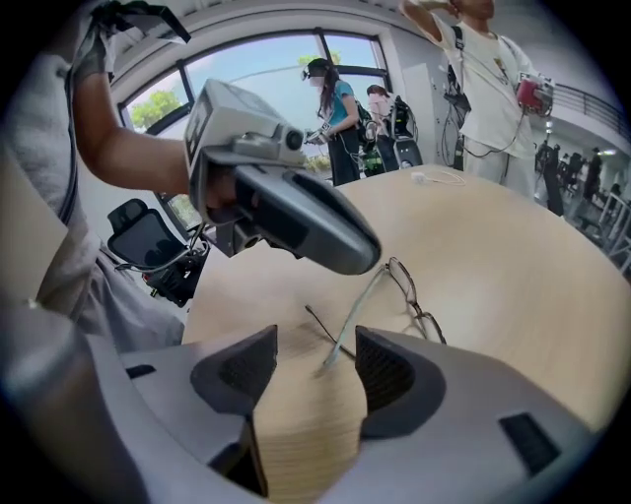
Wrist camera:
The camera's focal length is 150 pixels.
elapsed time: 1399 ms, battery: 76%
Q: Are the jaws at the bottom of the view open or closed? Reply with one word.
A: Open
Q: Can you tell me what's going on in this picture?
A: A gripper reaches over a light wooden table with a pair of glasses on it, while someone holds another grey gripper device nearby and other people stand in the bright room behind.
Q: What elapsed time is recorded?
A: The elapsed time is 1399 ms.
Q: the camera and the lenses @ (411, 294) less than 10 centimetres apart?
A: no
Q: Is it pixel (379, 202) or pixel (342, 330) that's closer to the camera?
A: Comparing pixel (379, 202) and pixel (342, 330), the smaller distance from the camera belongs to pixel (342, 330).
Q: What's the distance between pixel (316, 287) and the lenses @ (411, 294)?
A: The real-world distance between pixel (316, 287) and the lenses @ (411, 294) is approximately 12 centimetres.
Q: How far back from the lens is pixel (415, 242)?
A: The depth of pixel (415, 242) is 22 centimetres.
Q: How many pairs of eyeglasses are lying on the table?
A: Just one pair
